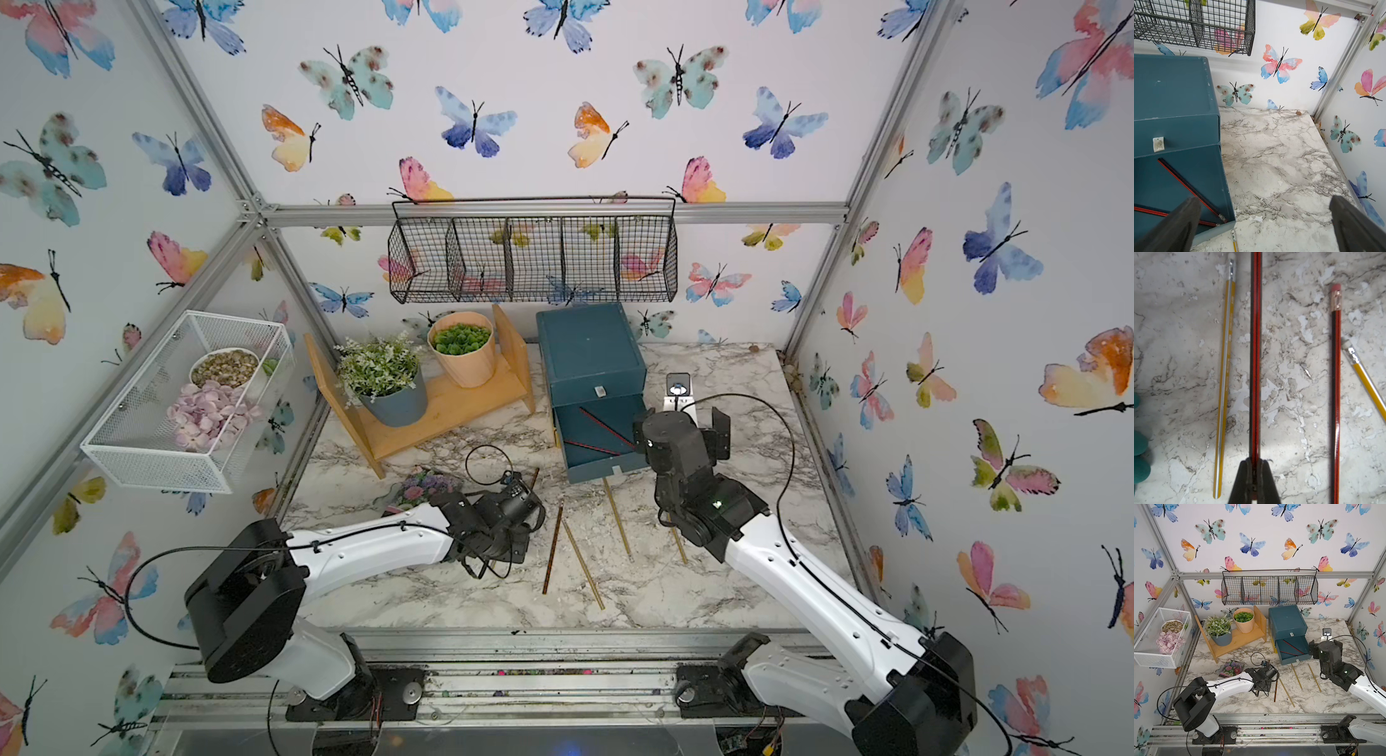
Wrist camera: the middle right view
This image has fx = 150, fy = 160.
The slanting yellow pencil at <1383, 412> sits 0.137m from the camera.
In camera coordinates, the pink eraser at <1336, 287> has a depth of 0.124m.
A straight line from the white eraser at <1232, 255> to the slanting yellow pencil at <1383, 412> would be 0.176m long.
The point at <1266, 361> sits 0.126m from the camera.
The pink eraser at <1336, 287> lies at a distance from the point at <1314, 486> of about 0.160m.
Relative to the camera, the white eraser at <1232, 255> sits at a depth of 0.119m.
